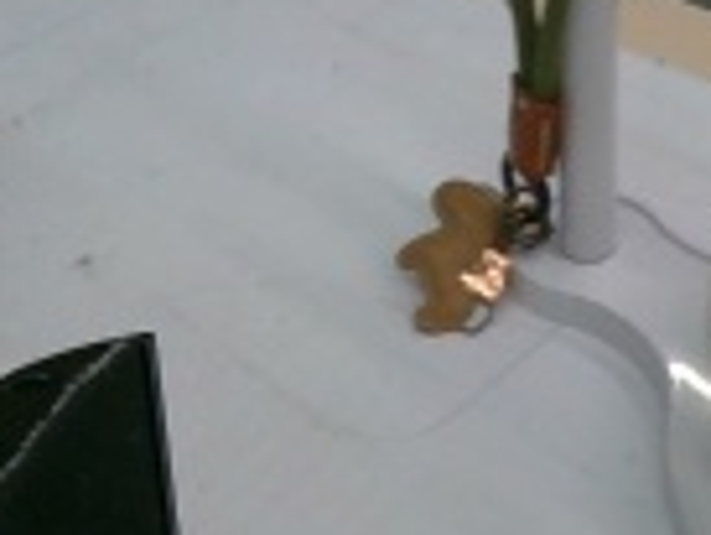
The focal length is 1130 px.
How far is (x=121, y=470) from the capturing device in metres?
0.089

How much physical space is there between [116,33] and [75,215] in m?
0.145

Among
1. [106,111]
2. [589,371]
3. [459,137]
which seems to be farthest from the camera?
[106,111]

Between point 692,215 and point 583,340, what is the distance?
7.9 centimetres

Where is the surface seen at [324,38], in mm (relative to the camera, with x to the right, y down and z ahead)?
(-12, -108, 554)

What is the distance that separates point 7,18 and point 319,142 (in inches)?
8.45

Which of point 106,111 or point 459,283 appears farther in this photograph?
point 106,111

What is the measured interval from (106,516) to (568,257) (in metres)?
0.321

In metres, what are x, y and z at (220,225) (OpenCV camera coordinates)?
(-0.050, -0.015, 0.456)

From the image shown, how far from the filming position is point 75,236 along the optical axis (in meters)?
0.463

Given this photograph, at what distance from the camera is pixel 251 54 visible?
0.552 m

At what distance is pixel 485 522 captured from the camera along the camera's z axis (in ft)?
1.075

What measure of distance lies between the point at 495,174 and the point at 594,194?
3.47 inches

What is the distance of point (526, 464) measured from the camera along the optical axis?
0.341m

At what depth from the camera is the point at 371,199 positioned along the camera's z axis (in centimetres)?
45.5

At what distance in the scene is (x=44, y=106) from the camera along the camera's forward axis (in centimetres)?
54.1

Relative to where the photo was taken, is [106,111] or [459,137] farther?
[106,111]

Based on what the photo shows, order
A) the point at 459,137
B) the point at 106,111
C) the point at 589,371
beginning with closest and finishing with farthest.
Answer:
1. the point at 589,371
2. the point at 459,137
3. the point at 106,111

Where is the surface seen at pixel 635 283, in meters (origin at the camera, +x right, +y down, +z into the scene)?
(0.096, 0.005, 0.375)

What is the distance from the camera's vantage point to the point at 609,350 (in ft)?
1.215

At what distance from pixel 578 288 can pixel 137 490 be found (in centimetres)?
30.1

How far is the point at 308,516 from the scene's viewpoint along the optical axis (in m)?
0.340
